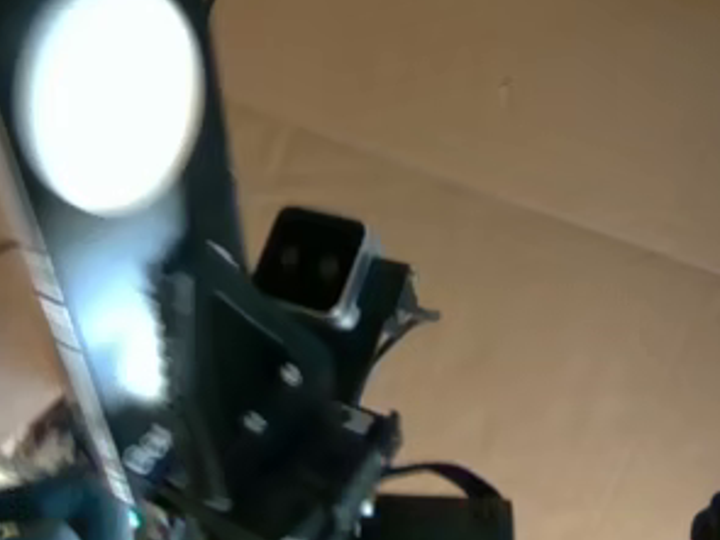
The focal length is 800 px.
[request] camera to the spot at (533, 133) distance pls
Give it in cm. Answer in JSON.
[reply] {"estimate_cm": 86.2}
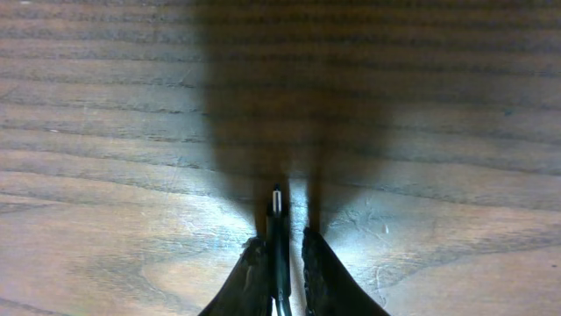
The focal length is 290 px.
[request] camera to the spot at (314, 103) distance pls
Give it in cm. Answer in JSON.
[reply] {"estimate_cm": 7.3}
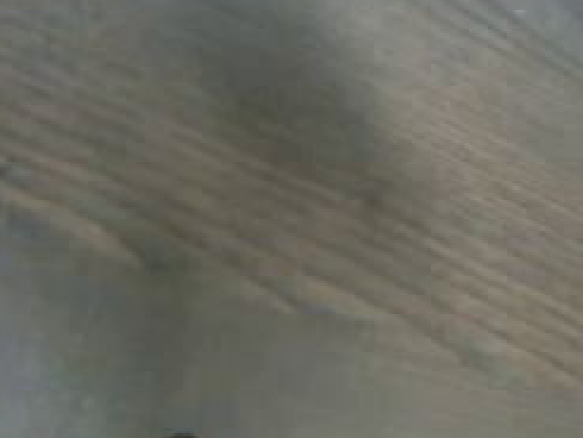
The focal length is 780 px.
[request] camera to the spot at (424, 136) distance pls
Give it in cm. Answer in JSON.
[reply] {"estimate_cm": 42.6}
